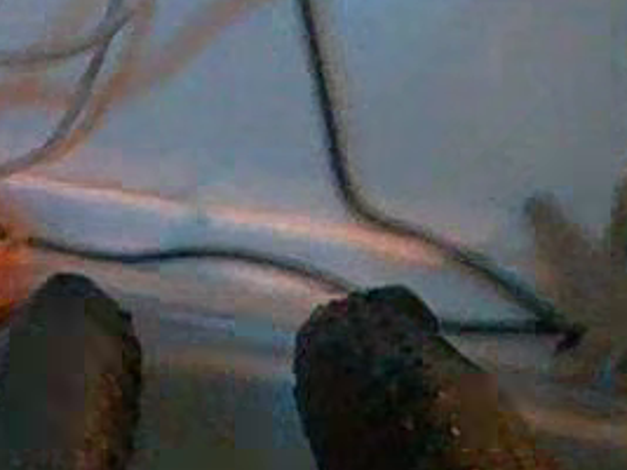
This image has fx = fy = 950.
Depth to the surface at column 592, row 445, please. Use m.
0.391
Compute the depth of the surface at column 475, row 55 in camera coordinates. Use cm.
45.6
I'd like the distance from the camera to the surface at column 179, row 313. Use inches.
16.4
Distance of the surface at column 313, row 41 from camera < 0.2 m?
no
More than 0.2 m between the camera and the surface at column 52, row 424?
no
